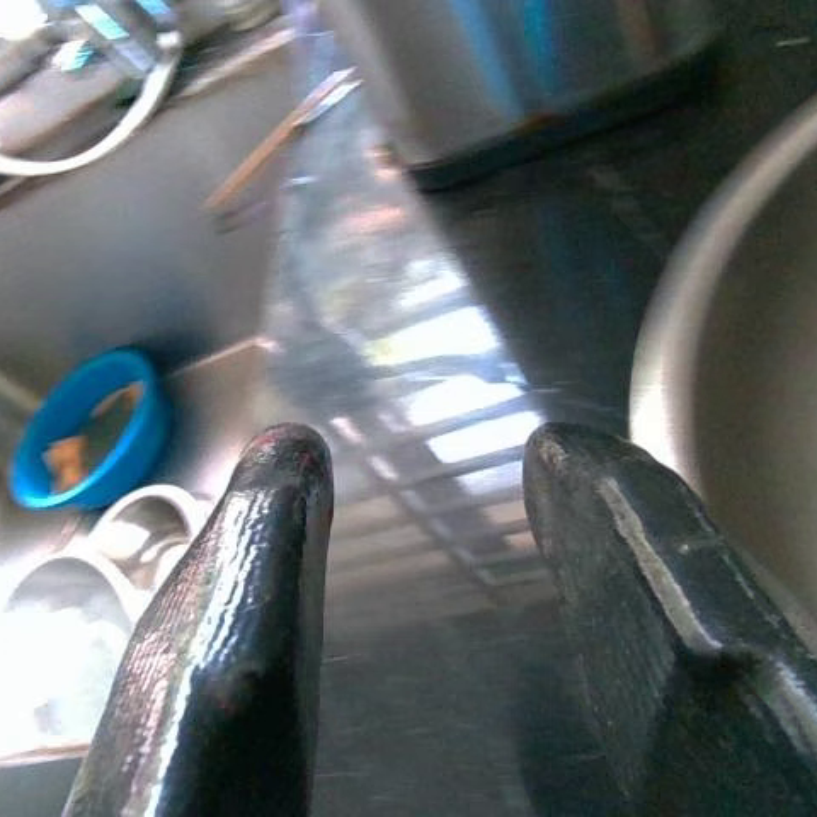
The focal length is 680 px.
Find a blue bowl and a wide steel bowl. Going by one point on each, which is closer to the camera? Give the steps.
Blue bowl: pixel (67, 407), depth: about 65.8 cm
Wide steel bowl: pixel (771, 366), depth: about 13.9 cm
Comparison: 13.9 < 65.8
Closer: wide steel bowl
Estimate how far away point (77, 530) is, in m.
0.592
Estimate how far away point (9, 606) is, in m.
0.550
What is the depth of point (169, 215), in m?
0.531
